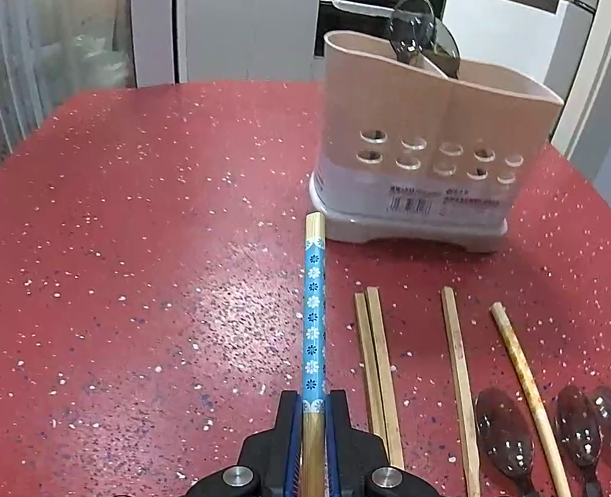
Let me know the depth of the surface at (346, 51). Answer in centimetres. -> 18.4 centimetres
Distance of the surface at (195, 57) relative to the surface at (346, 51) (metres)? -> 1.993 metres
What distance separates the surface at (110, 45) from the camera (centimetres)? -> 64.7 centimetres
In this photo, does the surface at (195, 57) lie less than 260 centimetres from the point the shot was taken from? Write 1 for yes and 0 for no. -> 1
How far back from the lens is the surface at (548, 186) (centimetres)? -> 38.2 centimetres
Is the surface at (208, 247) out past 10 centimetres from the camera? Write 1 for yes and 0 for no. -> 1
